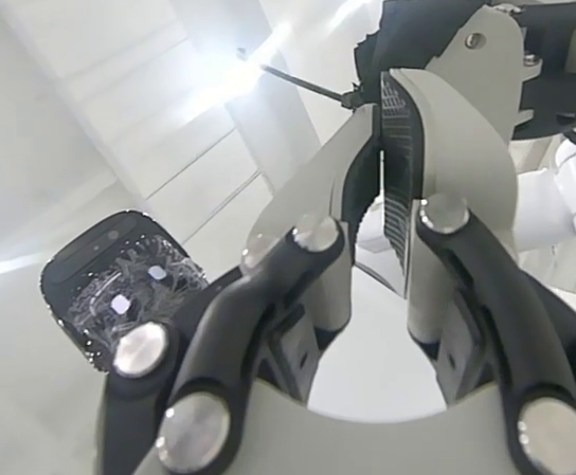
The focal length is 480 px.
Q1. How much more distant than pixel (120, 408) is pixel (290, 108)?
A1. 4.96 meters

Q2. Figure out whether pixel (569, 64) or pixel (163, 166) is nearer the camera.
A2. Pixel (569, 64)

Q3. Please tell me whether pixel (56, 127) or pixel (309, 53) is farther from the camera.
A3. Pixel (309, 53)

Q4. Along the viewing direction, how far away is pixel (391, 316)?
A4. 0.44 meters

